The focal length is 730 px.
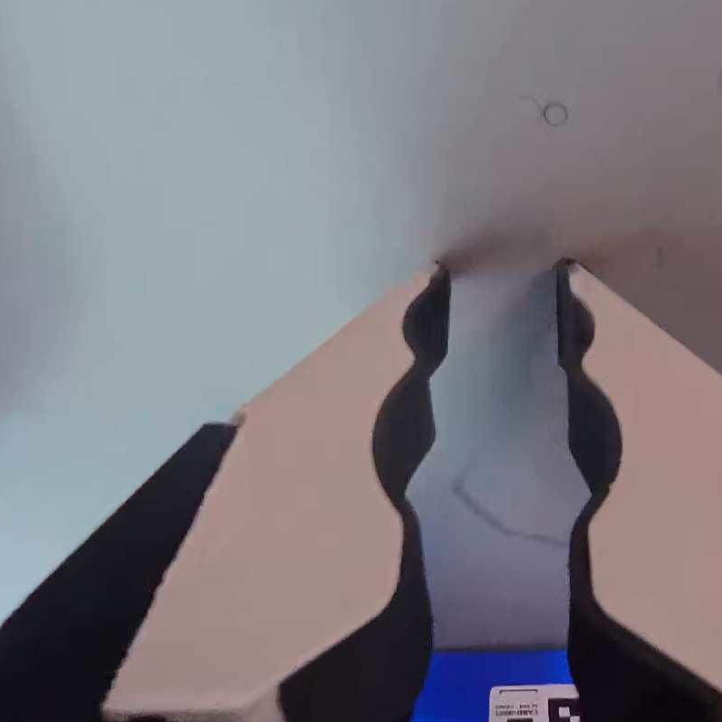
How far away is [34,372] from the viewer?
0.609 feet

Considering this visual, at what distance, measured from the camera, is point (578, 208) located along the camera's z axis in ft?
0.46

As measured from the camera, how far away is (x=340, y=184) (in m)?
0.15

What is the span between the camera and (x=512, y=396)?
16.6 centimetres

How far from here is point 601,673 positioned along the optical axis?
0.07 m

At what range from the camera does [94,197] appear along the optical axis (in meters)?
0.16

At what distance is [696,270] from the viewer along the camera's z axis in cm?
14.2

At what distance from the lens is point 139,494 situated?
3.65 inches

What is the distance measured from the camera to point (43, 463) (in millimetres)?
200
